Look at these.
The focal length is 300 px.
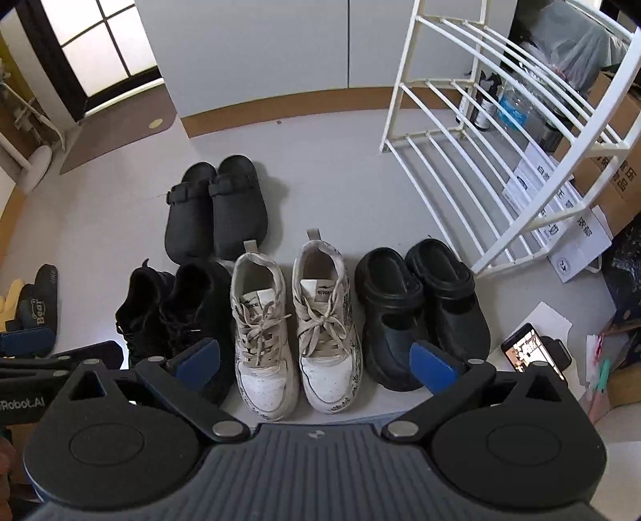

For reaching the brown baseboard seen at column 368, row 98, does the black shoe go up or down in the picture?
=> up
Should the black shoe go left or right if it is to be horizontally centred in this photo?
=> left
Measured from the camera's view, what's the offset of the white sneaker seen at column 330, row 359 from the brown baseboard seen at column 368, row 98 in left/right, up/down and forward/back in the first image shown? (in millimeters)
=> left: 126 millimetres / down: 651 millimetres / back: 320 millimetres
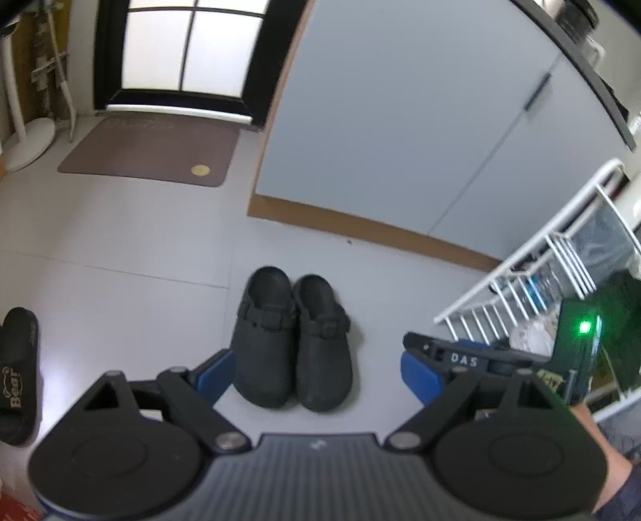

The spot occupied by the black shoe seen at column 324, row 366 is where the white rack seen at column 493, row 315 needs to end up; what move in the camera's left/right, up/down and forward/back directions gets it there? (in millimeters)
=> left: 574 millimetres / down: 41 millimetres / back: 342 millimetres
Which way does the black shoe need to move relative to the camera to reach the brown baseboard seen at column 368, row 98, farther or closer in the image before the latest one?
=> farther
